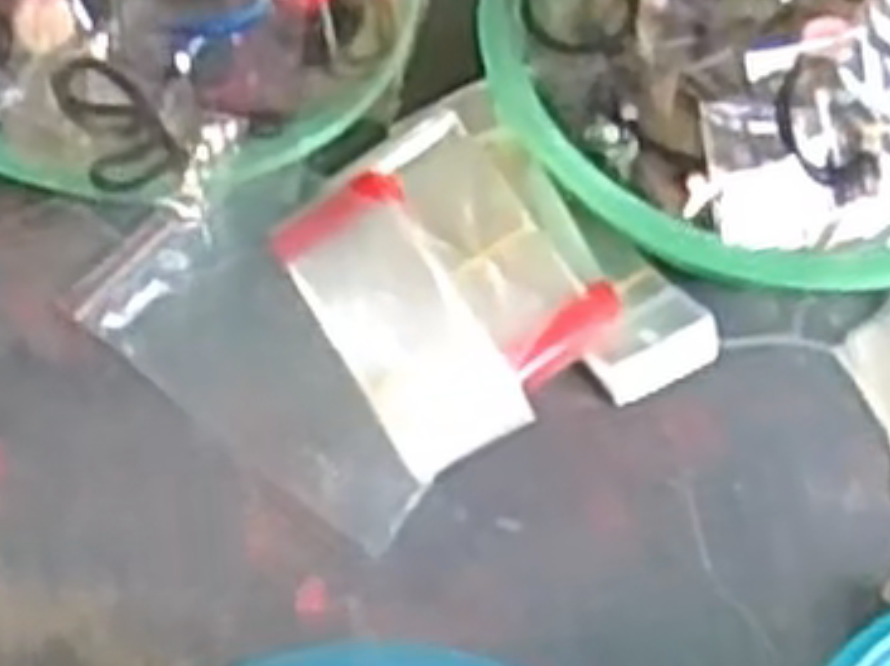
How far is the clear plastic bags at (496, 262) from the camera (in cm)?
76.3
